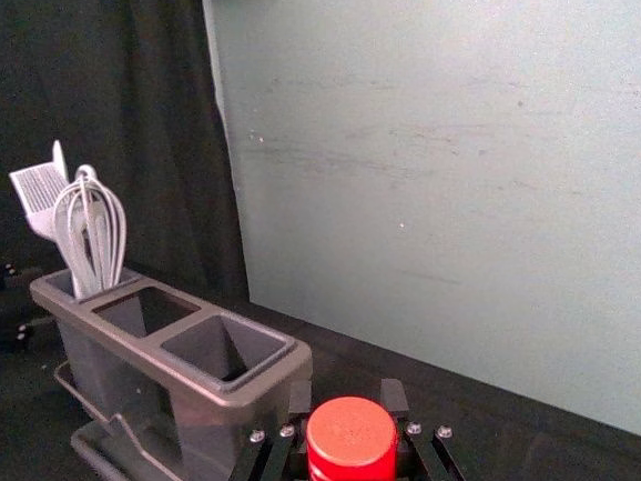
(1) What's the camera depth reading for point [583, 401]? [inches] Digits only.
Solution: 27.5
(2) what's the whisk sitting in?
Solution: the grey utensil holder
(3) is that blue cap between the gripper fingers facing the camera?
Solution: The cap at the gripper is red, not blue.
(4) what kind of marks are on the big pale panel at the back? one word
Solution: scratches
